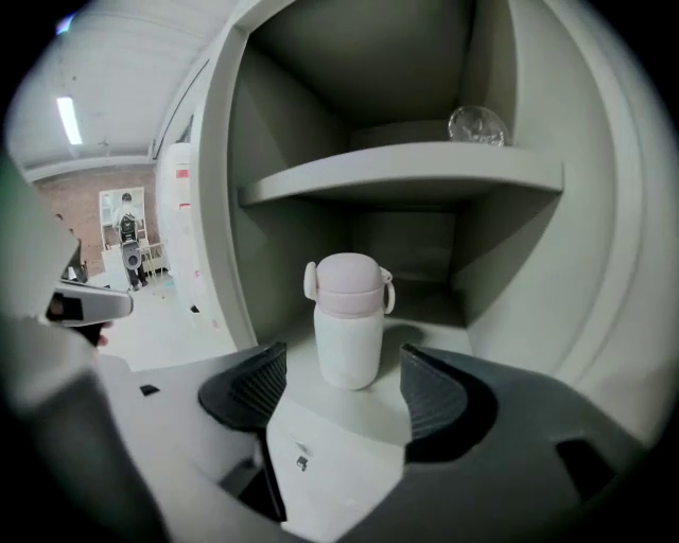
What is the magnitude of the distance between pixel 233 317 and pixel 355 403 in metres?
0.168

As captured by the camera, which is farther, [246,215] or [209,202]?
[246,215]

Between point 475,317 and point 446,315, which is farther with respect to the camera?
point 446,315

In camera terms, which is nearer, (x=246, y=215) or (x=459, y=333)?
(x=246, y=215)

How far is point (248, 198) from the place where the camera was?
154 millimetres

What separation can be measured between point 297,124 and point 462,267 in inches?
16.65

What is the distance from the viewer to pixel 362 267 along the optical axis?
132 mm

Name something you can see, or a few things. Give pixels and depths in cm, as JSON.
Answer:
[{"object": "cabinet shelf", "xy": [439, 319], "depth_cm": 27.0}, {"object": "pale pink lid", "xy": [350, 281], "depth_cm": 12.9}]

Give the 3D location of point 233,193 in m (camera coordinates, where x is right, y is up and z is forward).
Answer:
(-0.126, 0.087, 0.157)

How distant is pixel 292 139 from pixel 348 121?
28.2cm

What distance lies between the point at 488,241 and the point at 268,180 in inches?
11.12

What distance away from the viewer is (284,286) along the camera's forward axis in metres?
0.259

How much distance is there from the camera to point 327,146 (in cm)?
30.5

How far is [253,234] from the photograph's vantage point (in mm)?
192

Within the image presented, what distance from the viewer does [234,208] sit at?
0.162 m

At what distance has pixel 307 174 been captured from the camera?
12.0 cm

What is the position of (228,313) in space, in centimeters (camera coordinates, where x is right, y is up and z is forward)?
(-12.4, -5.0, 15.1)

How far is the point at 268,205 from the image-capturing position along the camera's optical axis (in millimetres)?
207
